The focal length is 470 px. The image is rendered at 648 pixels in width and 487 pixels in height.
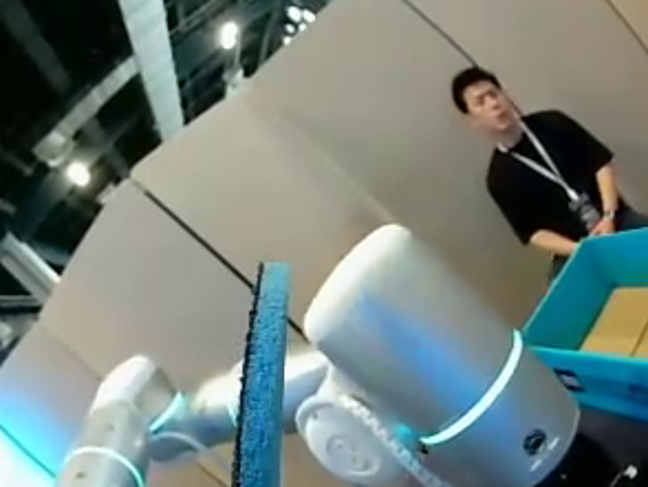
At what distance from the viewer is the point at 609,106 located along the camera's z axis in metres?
1.778

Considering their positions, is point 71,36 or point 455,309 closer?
point 455,309

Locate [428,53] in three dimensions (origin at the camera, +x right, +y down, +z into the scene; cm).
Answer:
(47.2, -85.8, 191.4)

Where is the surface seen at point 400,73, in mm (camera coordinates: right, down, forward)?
(339, -751, 1921)

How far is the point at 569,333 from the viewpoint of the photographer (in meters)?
0.819

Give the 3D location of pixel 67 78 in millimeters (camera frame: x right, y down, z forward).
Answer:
(-3008, -2248, 4902)

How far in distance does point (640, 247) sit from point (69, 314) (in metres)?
1.937

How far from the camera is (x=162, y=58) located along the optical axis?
5.181 m

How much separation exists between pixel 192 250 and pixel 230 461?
0.927m

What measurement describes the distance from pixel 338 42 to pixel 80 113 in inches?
180.53

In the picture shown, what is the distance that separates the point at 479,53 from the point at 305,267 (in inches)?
50.10

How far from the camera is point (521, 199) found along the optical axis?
167.9 cm

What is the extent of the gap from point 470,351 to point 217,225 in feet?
4.942

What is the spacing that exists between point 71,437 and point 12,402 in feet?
1.066

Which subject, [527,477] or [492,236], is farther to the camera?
[492,236]

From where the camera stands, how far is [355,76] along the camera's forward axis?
1920mm

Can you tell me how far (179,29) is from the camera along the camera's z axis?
5.513 meters

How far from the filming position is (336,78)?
6.300 ft

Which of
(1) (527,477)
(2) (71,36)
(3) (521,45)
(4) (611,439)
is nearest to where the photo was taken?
(1) (527,477)

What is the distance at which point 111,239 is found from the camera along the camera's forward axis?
1643mm

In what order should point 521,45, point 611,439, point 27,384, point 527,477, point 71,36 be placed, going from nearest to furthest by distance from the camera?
point 527,477
point 611,439
point 27,384
point 521,45
point 71,36

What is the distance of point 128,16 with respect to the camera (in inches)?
171.29
